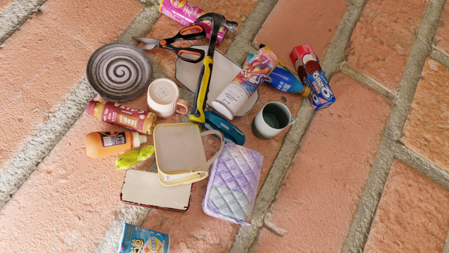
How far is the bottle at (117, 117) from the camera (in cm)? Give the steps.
Opposite edges: (86, 106), (155, 124)
Physical span: about 18.6 cm
Apparent span = sqrt((155 - 86)^2 + (124 - 106)^2) = 71 px
Focal length: about 320 px
Distance from the camera = focal length * physical span / apparent span = 320 * 18.6 / 71 = 83.8 cm
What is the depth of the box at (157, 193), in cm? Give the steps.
Opposite edges: (122, 185), (190, 196)
Physical span: about 17.0 cm
Apparent span = sqrt((190 - 122)^2 + (196 - 185)^2) = 69 px
Distance from the camera = focal length * physical span / apparent span = 320 * 17.0 / 69 = 78.8 cm
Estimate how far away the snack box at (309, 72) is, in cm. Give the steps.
Opposite edges: (297, 45), (326, 107)
Physical span: about 21.4 cm
Apparent span = sqrt((326 - 297)^2 + (107 - 45)^2) = 68 px
Distance from the camera = focal length * physical span / apparent span = 320 * 21.4 / 68 = 100.7 cm
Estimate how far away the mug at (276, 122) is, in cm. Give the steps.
Opposite edges: (253, 132), (287, 108)
Physical span: about 11.8 cm
Apparent span = sqrt((287 - 253)^2 + (132 - 108)^2) = 42 px
Distance from the camera = focal length * physical span / apparent span = 320 * 11.8 / 42 = 89.9 cm
